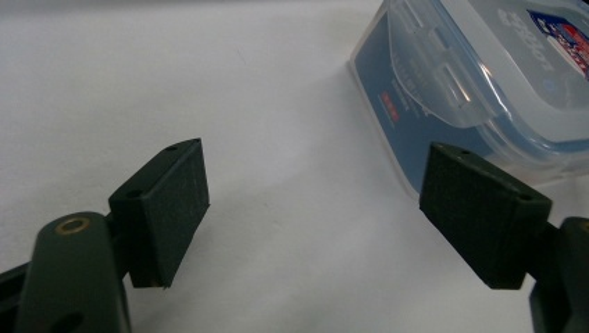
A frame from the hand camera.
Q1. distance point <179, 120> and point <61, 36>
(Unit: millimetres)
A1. Best guess: 64 millimetres.

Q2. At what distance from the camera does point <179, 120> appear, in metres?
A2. Approximately 0.137 metres.

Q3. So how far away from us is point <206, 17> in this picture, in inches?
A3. I'd say 6.9 inches.

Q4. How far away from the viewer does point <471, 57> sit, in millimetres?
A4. Estimated at 132 millimetres.

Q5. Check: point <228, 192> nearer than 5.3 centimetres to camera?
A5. no

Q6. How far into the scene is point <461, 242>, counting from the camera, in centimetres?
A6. 8.8 centimetres.

